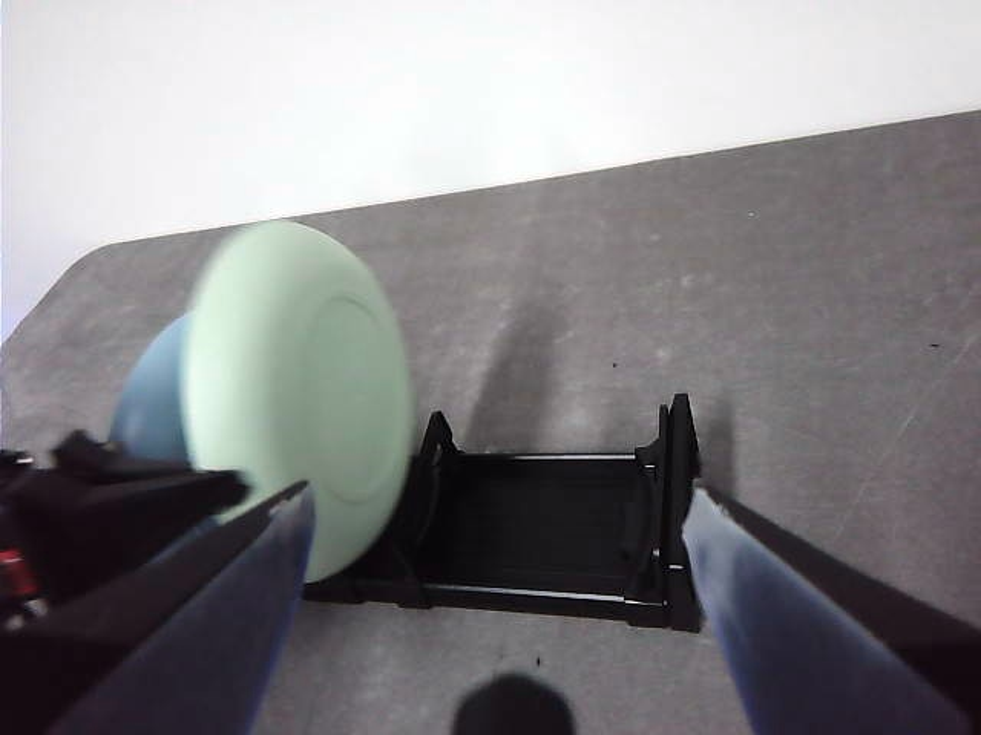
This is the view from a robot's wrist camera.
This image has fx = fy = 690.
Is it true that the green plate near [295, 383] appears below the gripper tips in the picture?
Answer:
No.
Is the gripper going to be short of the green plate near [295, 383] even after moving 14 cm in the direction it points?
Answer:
yes
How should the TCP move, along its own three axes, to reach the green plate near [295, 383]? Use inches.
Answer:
Using the gripper's own axes, the move from the fingertips to the green plate near [295, 383] is 4.0 in left, 2.3 in down and 7.7 in forward.
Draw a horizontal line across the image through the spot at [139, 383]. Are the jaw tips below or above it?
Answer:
The jaw tips appear below the spot at [139, 383] in the image.
